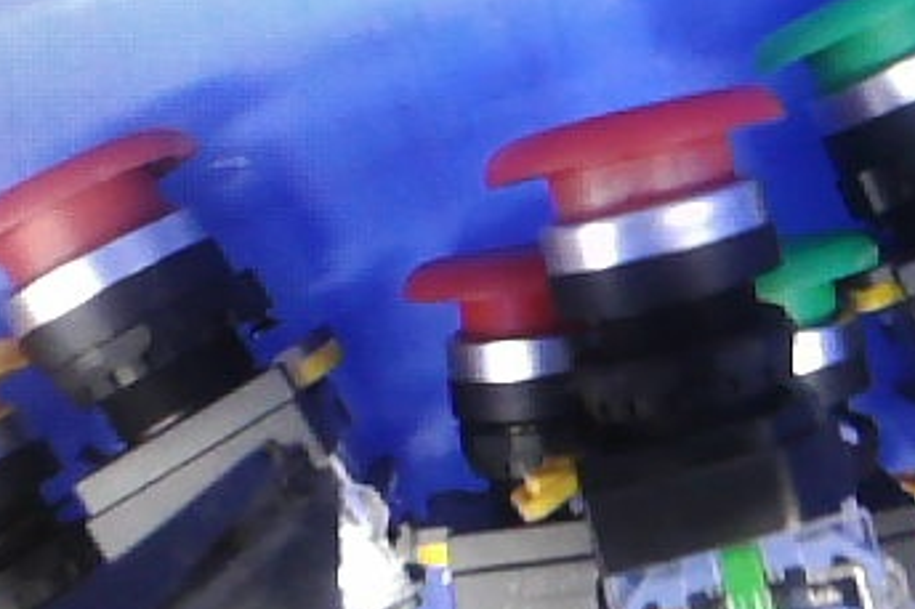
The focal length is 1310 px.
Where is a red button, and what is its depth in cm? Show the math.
Position in the image: (78, 206)
Endpoints: (47, 172), (87, 250)
Apparent size = sqrt((87 - 47)**2 + (250 - 172)**2) = 88 px
True size ~ 1.1 cm
Depth = focal length * true size / apparent size = 1310 * 1.1 / 88 = 16.4 cm
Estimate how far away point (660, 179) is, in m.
0.156
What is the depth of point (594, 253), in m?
0.157
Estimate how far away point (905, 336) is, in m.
0.194
